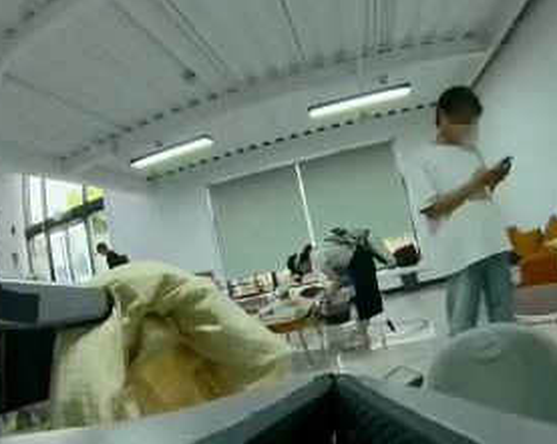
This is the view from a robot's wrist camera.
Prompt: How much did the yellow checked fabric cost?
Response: Can't tell from the photo

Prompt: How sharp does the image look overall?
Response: Rather soft and blurry

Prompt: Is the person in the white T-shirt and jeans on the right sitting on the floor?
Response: No, that person is standing.

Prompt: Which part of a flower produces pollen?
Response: The anther, which is part of the stamen, produces pollen.

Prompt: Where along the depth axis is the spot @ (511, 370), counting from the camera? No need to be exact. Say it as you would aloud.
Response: forty-four centimetres

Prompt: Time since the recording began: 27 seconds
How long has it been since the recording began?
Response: It has been 27 seconds since the recording began.

